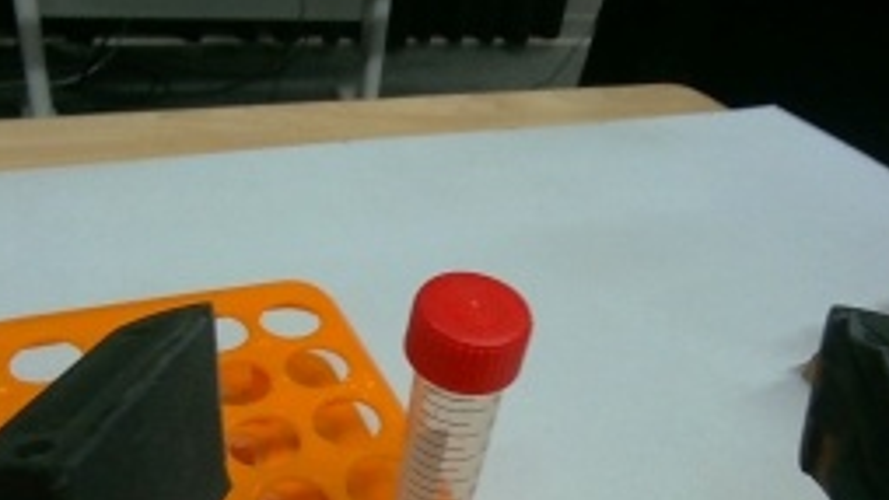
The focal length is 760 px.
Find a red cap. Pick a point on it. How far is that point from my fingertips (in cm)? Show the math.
Where the fingertips would meet: at (509, 373), depth ≈ 11.4 cm
Red cap: at (467, 337), depth ≈ 12.5 cm
Ahead = object depth - fingertip depth = 12.5 - 11.4 = 1.1 cm
Right of the fingertips ≈ -0.6 cm
Down from the fingertips ≈ -0.5 cm
Distance = sqrt(ahead^2 + right^2 + down^2) = sqrt(1.1^2 + (-0.6)^2 + (-0.5)^2) = 1.3 cm
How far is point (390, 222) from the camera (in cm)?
38.2
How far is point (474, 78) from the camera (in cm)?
234.3
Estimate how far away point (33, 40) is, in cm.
147.3
